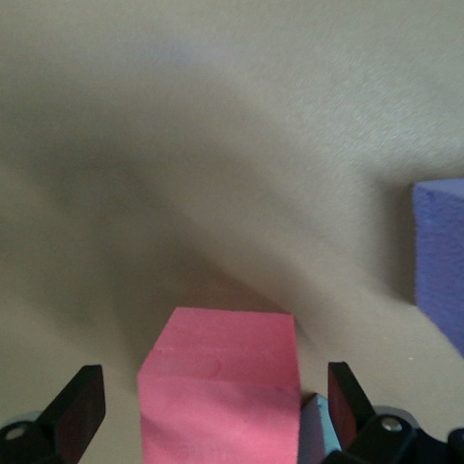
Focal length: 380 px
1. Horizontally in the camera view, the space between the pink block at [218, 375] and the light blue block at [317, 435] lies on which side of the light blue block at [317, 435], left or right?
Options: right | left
left
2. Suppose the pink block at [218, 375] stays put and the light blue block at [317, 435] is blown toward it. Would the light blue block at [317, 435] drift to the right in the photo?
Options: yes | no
no
